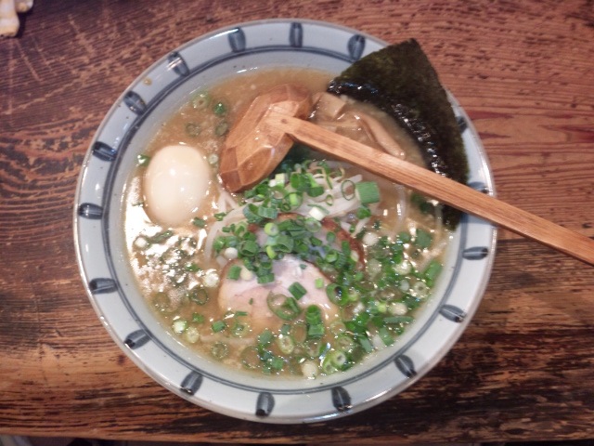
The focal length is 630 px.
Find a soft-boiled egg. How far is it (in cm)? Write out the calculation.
Position in the image: (175, 185)
Edges: (162, 225), (187, 146)
Size in the image = sqrt((187 - 162)**2 + (225 - 146)**2) = 83 px
Real size ~ 4.9 cm
Depth = focal length * real size / size in the image = 630 * 4.9 / 83 = 37.2 cm
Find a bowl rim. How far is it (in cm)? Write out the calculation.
Position in the image: (274, 390)
Edges: (99, 130), (422, 375)
Size in the image = sqrt((422 - 99)**2 + (375 - 130)**2) = 405 px
Real size ~ 20.3 cm
Depth = focal length * real size / size in the image = 630 * 20.3 / 405 = 31.6 cm
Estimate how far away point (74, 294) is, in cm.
36.7
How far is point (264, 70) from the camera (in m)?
0.383
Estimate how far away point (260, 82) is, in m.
0.387
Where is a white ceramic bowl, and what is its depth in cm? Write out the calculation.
Position in the image: (145, 324)
Edges: (126, 90), (397, 391)
Size in the image = sqrt((397 - 126)**2 + (391 - 90)**2) = 405 px
Real size ~ 21.3 cm
Depth = focal length * real size / size in the image = 630 * 21.3 / 405 = 33.1 cm
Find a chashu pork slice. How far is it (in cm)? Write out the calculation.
Position in the image: (280, 285)
Edges: (218, 295), (325, 287)
Size in the image = sqrt((325 - 218)**2 + (295 - 287)**2) = 107 px
Real size ~ 6.1 cm
Depth = focal length * real size / size in the image = 630 * 6.1 / 107 = 35.9 cm
